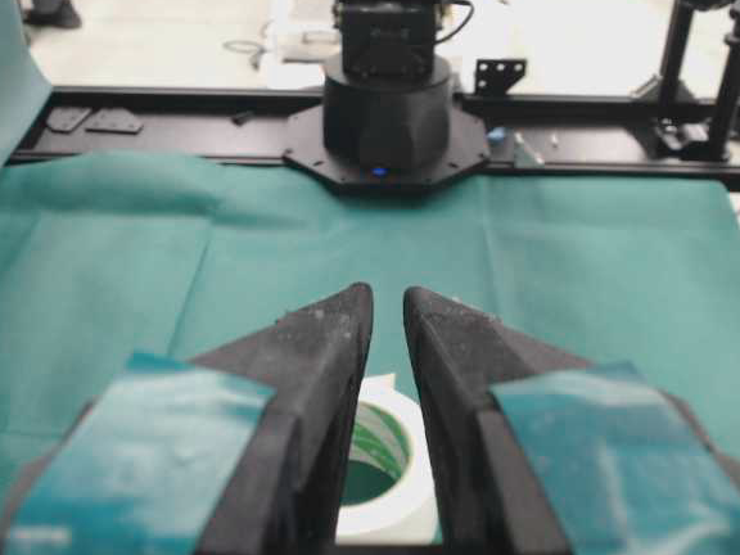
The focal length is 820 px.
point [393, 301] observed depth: 657 millimeters.
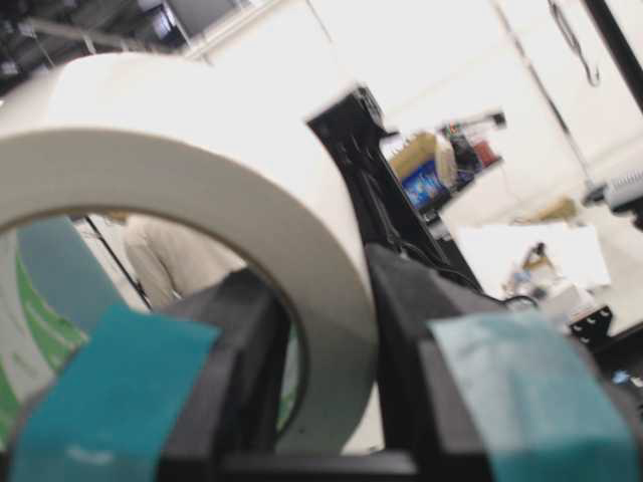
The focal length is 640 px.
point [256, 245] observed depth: 108 millimeters.
